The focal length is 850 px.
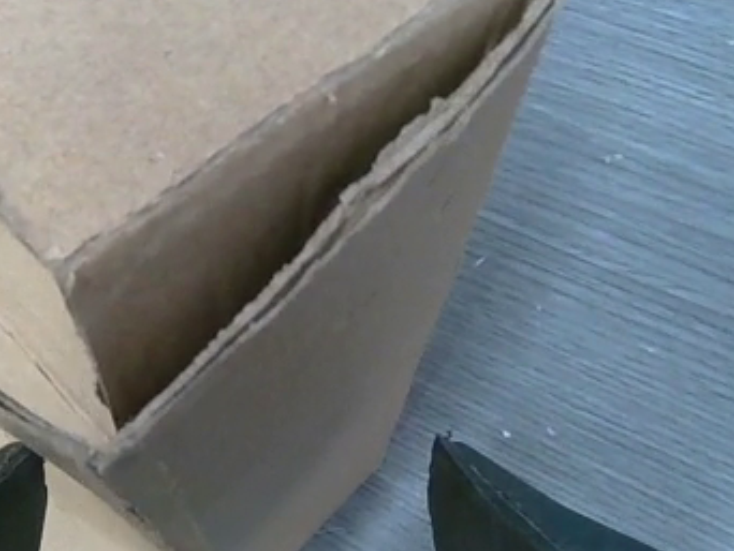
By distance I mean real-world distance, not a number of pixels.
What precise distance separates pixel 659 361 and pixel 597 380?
17 mm

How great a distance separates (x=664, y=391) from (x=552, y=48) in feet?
0.351

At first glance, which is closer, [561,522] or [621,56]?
[561,522]

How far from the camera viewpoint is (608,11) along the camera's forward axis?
27.1 centimetres

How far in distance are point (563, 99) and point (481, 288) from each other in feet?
0.202

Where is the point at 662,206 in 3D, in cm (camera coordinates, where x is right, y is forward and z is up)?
(8.2, 25.3, 1.9)

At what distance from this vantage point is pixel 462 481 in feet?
0.417

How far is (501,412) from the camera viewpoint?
0.800 feet

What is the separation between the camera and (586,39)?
0.884ft

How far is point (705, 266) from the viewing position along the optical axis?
247mm

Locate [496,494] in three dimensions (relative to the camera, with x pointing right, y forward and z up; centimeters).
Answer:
(1.7, 11.4, -2.9)

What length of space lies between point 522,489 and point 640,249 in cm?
14.8

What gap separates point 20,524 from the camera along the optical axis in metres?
0.124

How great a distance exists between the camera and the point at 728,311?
0.243 meters

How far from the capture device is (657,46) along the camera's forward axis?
26.6 cm

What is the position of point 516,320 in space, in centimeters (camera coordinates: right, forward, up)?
(4.2, 25.0, -1.3)

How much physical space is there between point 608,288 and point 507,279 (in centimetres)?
2.7

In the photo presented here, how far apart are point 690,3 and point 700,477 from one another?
13.7cm

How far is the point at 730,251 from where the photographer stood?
0.812ft
